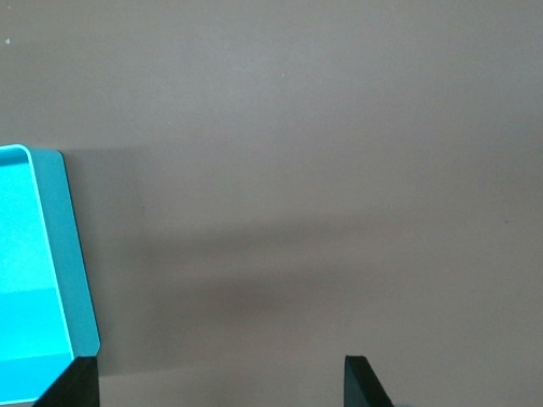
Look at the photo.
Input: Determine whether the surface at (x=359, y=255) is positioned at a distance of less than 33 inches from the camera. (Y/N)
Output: Y
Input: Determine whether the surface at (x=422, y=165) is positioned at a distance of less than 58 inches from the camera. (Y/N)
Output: Y
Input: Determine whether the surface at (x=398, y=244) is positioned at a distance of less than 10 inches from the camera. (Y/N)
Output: N
